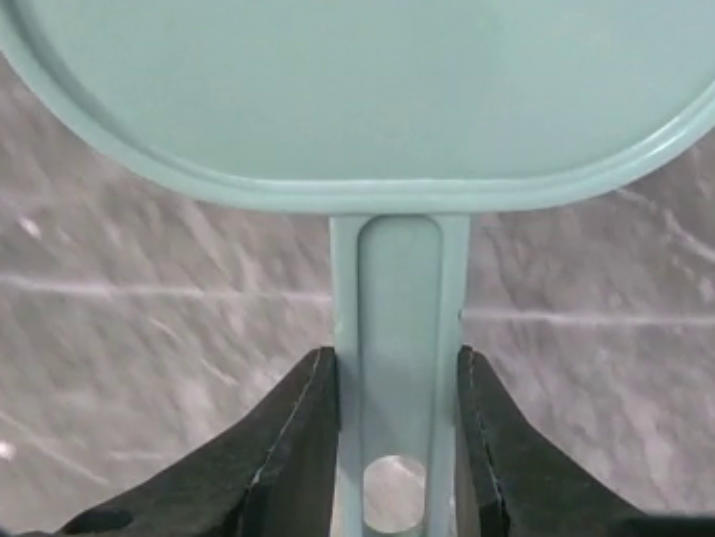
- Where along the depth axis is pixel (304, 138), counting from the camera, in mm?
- approximately 126 mm
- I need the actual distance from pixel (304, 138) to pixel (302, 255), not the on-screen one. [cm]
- approximately 20.9 cm
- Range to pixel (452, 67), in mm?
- approximately 119 mm
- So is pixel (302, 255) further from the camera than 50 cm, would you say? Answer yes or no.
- no
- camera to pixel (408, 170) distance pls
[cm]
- approximately 12.7 cm
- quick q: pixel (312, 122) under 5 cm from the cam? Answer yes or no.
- no
